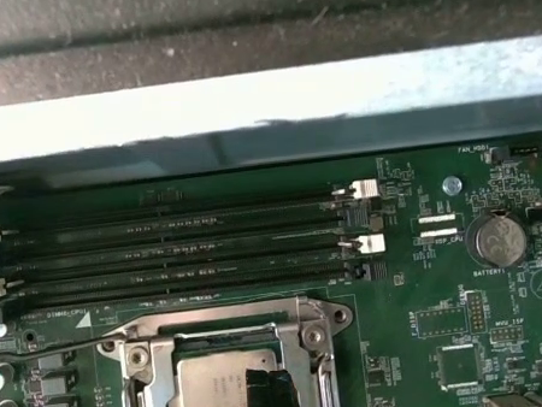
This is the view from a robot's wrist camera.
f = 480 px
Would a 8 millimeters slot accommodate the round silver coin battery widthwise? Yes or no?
no

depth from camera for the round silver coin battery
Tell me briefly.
187 millimeters, roughly.

